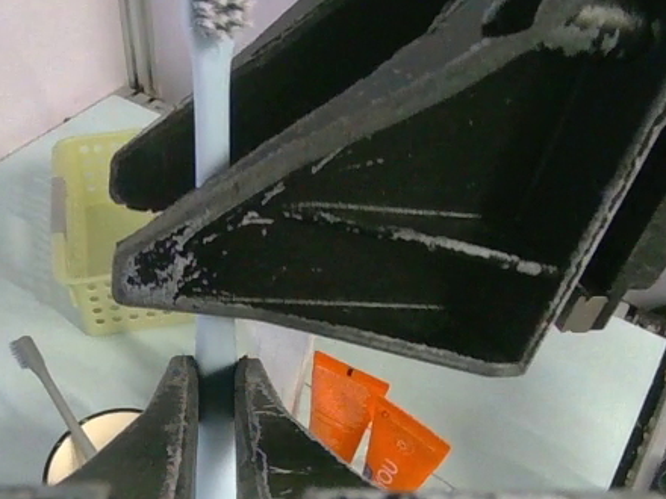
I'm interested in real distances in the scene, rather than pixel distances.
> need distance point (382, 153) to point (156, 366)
18.7in
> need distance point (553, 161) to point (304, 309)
2.1in
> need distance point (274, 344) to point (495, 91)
11.3in
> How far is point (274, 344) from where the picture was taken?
15.1in
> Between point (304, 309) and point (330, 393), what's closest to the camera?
point (304, 309)
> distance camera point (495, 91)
4.6in
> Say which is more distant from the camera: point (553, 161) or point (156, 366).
point (156, 366)
